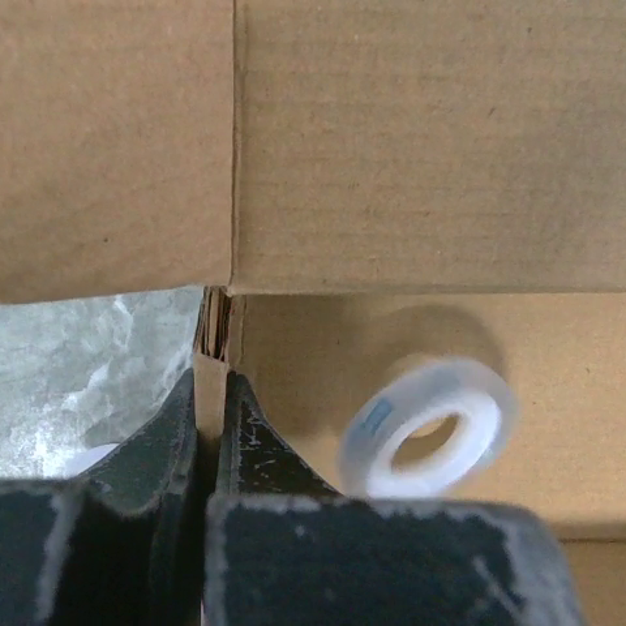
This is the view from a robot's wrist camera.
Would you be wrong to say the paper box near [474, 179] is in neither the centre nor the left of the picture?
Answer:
no
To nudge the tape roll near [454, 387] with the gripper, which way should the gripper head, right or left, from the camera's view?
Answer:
right
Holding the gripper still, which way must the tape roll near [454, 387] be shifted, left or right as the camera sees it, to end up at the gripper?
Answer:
left
